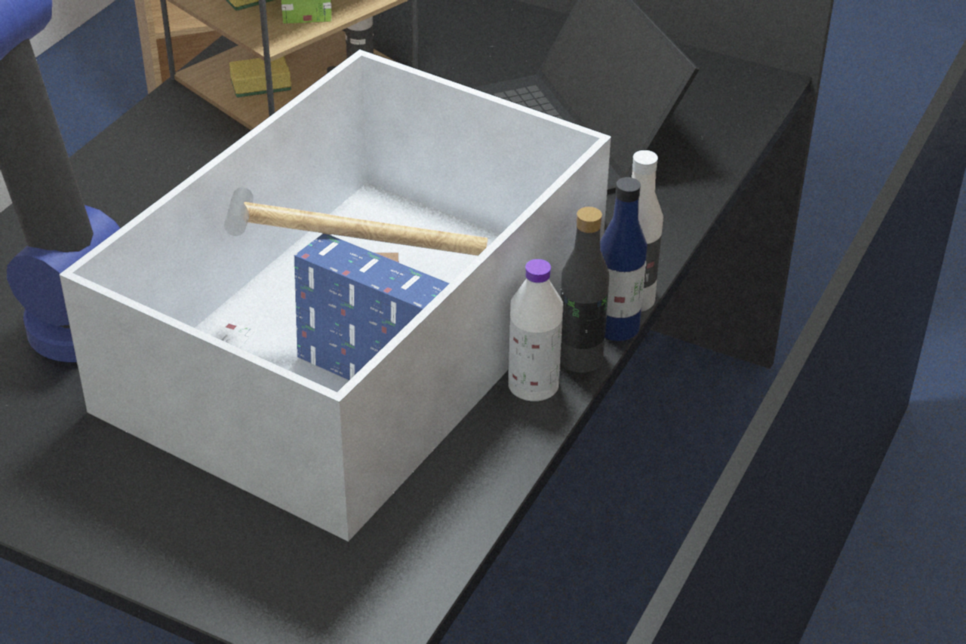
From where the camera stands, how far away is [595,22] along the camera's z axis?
2532 mm

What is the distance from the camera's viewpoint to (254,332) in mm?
2157

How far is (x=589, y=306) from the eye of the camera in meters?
2.036

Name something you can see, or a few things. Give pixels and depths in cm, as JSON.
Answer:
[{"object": "box", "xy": [353, 303], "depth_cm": 200.3}]

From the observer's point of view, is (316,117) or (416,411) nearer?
(416,411)

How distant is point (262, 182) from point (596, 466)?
3.131 ft

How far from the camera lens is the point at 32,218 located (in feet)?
6.582

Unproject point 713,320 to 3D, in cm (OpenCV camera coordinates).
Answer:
(43.2, -0.2, 306.3)

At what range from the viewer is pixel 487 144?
88.29 inches

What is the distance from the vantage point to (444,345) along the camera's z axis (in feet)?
6.290

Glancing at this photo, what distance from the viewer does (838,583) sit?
2.668m

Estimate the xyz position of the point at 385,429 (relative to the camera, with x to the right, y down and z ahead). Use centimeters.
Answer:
(-11.1, 12.2, 186.0)

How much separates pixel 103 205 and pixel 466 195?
0.530 metres

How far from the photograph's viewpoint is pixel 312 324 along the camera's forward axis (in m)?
2.064

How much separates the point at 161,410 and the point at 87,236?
0.264 m

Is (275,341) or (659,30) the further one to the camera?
(659,30)

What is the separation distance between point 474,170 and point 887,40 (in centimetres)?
203.6

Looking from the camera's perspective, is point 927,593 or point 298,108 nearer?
point 298,108
